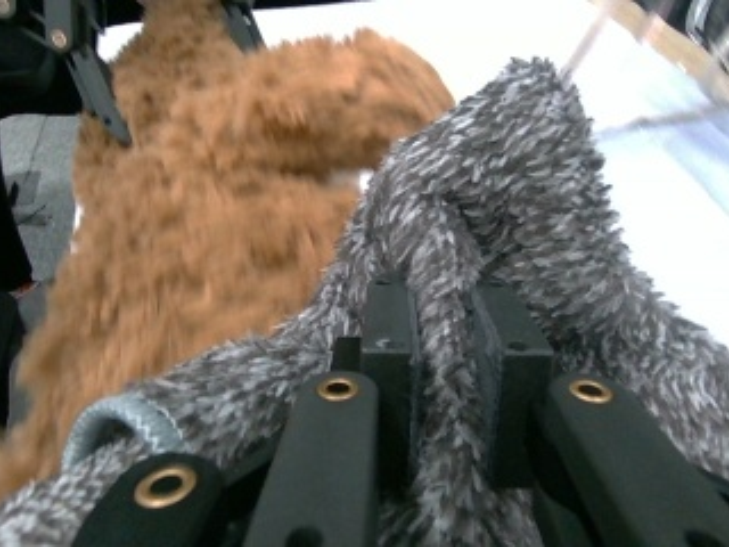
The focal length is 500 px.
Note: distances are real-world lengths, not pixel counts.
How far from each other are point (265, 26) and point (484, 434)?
0.505 m

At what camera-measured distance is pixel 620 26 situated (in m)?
0.500

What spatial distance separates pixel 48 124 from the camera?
1.546 m

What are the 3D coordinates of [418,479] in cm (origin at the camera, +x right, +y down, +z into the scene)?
(0.8, 3.1, 7.5)

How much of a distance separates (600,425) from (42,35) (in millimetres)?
259

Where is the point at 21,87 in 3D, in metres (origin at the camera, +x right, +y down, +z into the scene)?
(-0.255, -0.138, 0.377)

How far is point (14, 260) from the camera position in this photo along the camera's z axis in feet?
1.651

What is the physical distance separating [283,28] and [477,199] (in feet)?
1.511

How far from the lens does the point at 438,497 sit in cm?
7.2

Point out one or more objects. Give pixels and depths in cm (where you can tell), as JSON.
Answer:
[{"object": "grey garment", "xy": [518, 206], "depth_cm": 9.5}, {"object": "bear", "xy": [210, 215]}]

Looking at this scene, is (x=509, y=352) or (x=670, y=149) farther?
(x=670, y=149)

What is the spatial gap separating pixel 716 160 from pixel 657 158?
4.4cm

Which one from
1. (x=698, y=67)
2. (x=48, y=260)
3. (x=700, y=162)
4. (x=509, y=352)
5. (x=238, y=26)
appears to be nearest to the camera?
(x=509, y=352)

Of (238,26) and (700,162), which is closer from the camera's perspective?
(238,26)

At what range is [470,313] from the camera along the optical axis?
0.289 ft

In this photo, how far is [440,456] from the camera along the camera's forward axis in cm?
7.5

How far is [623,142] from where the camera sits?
1.191 ft

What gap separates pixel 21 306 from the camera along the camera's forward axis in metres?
0.393
